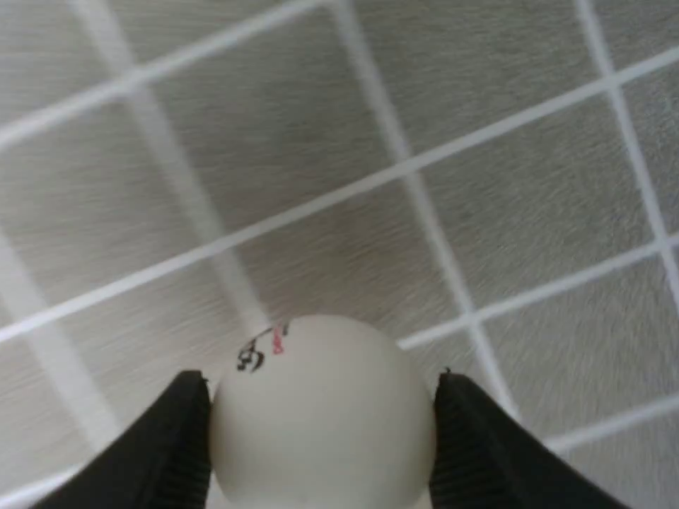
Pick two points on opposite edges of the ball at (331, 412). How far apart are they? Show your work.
True span ≈ 3.5 cm
Opposite edges: (211, 412), (433, 412)
Span in the image = 433 - 211 = 222 px
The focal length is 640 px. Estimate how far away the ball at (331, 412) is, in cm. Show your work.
Distance = focal length × true span / span in the image = 640 × 3.5 / 222 = 10.1 cm
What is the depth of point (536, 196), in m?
0.154
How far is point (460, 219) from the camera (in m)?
0.155
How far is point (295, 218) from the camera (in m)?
0.154
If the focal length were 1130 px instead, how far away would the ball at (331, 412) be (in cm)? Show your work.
Distance = focal length × true span / span in the image = 1130 × 3.5 / 222 = 17.8 cm
